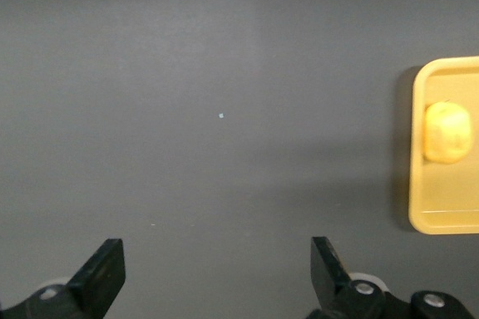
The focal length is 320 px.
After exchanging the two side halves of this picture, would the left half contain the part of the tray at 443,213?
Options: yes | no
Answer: yes
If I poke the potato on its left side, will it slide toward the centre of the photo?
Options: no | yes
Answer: no
